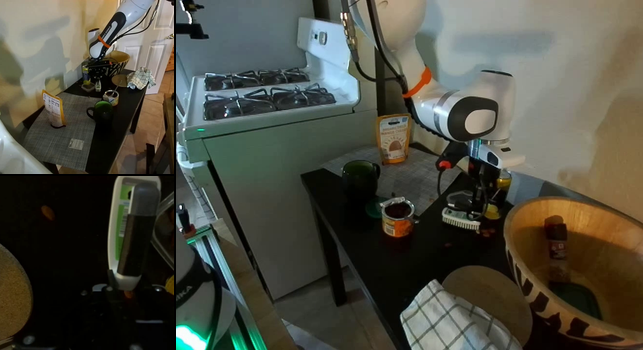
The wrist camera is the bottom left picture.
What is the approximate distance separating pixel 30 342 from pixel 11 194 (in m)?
0.168

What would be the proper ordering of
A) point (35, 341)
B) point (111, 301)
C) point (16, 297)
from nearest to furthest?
point (35, 341) < point (111, 301) < point (16, 297)

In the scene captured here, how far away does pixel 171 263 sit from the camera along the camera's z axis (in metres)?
0.191

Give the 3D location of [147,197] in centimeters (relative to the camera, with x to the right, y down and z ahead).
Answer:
(3.5, -3.8, 10.1)

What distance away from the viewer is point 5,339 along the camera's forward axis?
0.248 metres

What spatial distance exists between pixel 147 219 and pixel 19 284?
0.182 metres

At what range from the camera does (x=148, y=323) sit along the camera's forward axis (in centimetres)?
9.7

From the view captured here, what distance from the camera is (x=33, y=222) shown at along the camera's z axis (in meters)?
0.204

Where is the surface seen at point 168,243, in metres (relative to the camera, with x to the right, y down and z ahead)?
(0.091, -0.022, 0.196)

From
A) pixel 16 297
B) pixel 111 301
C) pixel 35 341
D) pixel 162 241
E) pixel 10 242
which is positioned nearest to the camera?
pixel 35 341

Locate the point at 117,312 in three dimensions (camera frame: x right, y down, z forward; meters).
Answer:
(0.016, 0.026, 0.094)

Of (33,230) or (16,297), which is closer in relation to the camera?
(33,230)

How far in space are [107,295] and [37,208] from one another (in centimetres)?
13.1

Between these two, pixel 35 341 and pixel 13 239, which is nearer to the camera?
pixel 35 341

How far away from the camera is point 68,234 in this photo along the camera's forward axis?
20.6 cm

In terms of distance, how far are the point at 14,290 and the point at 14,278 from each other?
0.017 meters

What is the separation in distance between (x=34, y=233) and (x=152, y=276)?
0.152m

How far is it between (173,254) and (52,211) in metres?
0.143

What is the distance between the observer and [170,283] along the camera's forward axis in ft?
0.677

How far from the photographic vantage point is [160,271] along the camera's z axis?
0.214 m

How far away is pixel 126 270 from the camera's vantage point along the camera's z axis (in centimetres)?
12.7

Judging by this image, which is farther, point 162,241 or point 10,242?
point 10,242

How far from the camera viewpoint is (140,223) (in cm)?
10.7
